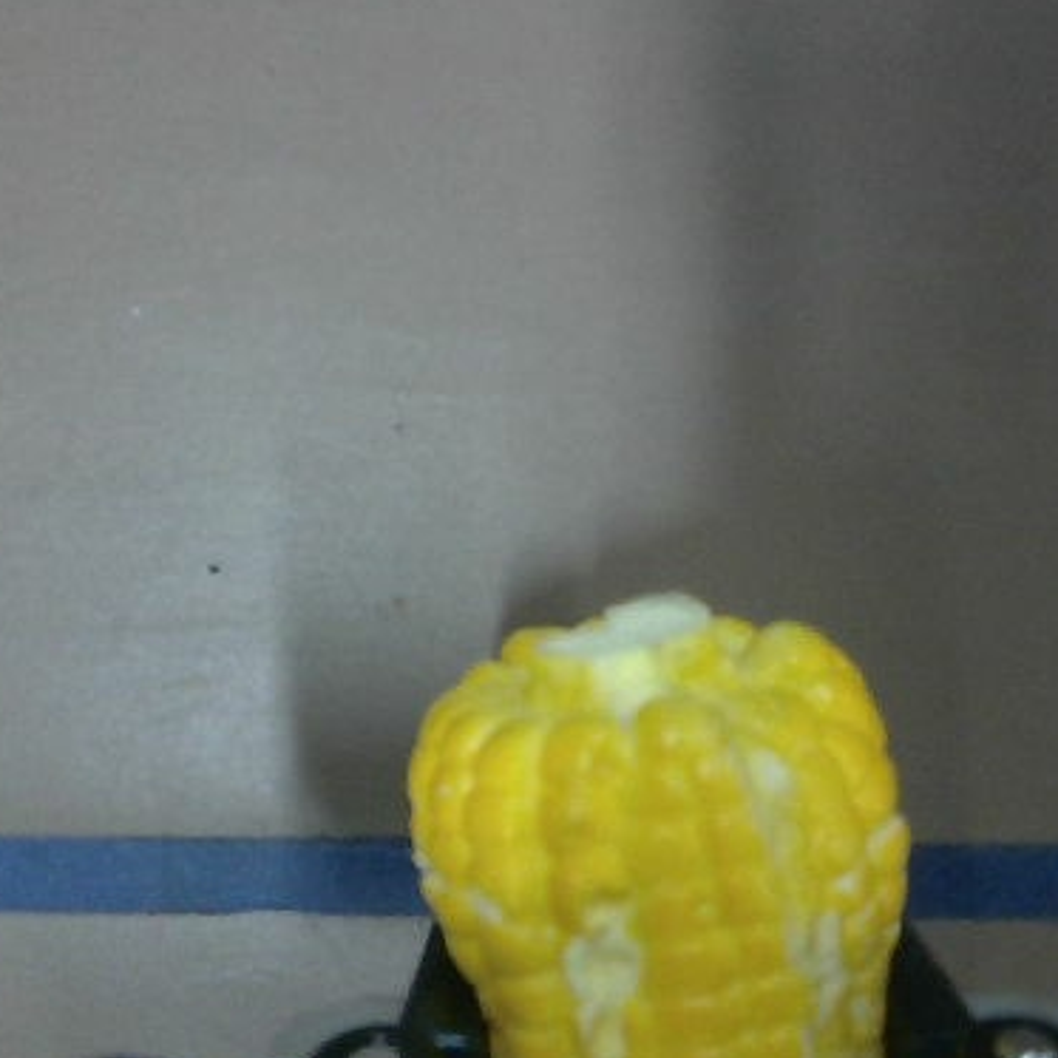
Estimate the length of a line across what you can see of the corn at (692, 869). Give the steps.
True span ≈ 4.4 cm
Edge pixels: (421, 869), (903, 869)
Span in pixels = 903 − 421 = 482 px
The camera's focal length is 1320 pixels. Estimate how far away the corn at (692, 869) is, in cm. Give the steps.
Depth = focal length × true span ÷ span in pixels = 1320 × 4.4 ÷ 482 = 12.0 cm
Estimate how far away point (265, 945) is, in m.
0.17
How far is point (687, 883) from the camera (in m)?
0.11
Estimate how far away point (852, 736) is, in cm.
12.3
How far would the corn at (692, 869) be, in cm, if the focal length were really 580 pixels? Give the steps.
Depth = focal length × true span ÷ span in pixels = 580 × 4.4 ÷ 482 = 5.3 cm
